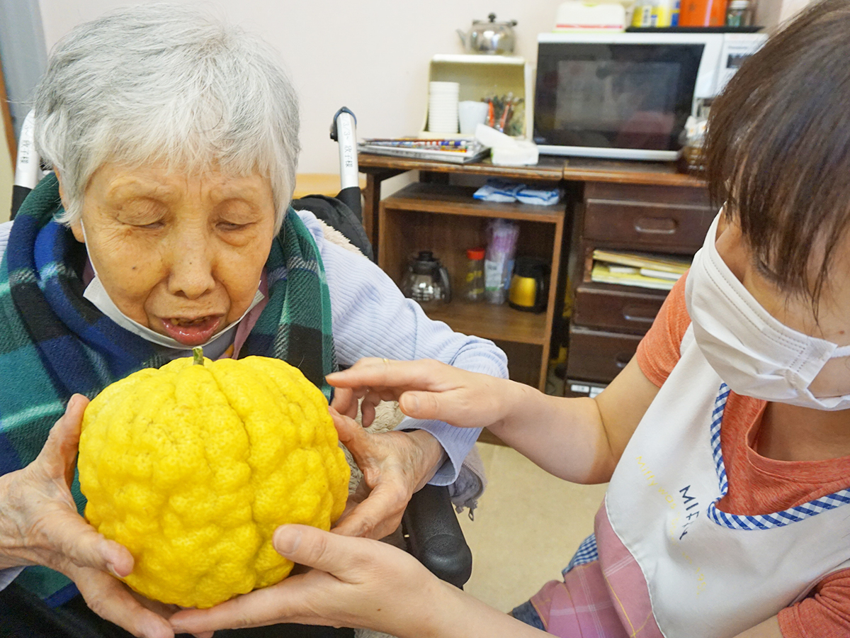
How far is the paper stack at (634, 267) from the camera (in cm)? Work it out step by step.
Edges: (593, 255), (689, 266)
Physical span ≈ 37.8 cm
Span in pixels = √((689 − 593)² + (266 − 255)²) = 97 px
Focal length ≈ 580 px
Depth = focal length × physical span / span in pixels = 580 × 37.8 / 97 = 226.0 cm
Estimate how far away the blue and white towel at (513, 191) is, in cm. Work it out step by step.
Edges: (477, 189), (561, 197)
Physical span ≈ 34.7 cm
Span in pixels = √((561 − 477)² + (197 − 189)²) = 84 px
Depth = focal length × physical span / span in pixels = 580 × 34.7 / 84 = 239.6 cm
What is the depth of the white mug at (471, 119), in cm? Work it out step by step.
Edges: (473, 101), (473, 134)
Physical span ≈ 15.0 cm
Span in pixels = 134 − 101 = 33 px
Depth = focal length × physical span / span in pixels = 580 × 15.0 / 33 = 263.6 cm
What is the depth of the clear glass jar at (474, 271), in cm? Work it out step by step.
Edges: (476, 247), (474, 301)
Physical span ≈ 26.4 cm
Span in pixels = √((476 − 474)² + (301 − 247)²) = 54 px
Depth = focal length × physical span / span in pixels = 580 × 26.4 / 54 = 283.6 cm
